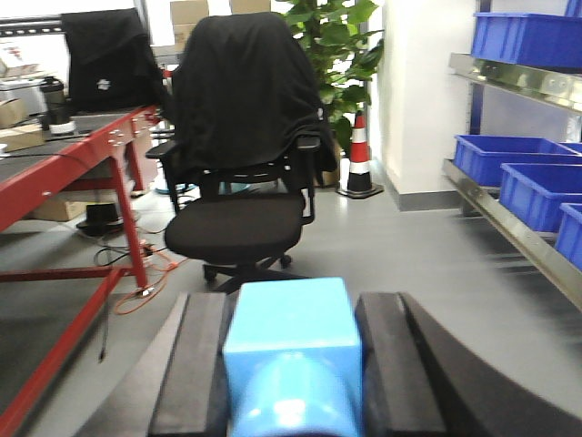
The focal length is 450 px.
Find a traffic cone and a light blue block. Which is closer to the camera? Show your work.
Traffic cone: at (360, 187), depth ≈ 288.8 cm
Light blue block: at (292, 350), depth ≈ 8.9 cm
Comparison: 8.9 < 288.8
Closer to the camera: light blue block
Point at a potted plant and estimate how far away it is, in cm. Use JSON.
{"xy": [324, 26], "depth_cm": 261.0}
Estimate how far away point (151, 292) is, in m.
2.06
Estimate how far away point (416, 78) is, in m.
2.35
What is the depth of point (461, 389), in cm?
7.2
